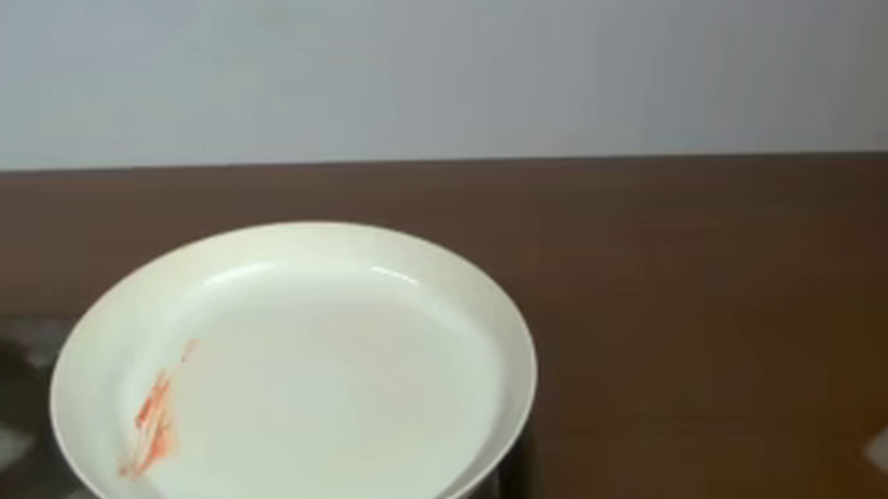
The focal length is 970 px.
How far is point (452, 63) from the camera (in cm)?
58.4
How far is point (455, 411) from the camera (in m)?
0.370
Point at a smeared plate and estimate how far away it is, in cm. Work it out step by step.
Position in the image: (295, 372)
Opposite edges: (66, 347), (515, 434)
Size in pixels = sqrt((515 - 66)**2 + (434 - 347)**2) = 457 px
Real size ~ 17.8 cm
Distance = focal length * real size / size in pixels = 970 * 17.8 / 457 = 37.8 cm
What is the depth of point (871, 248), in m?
0.489
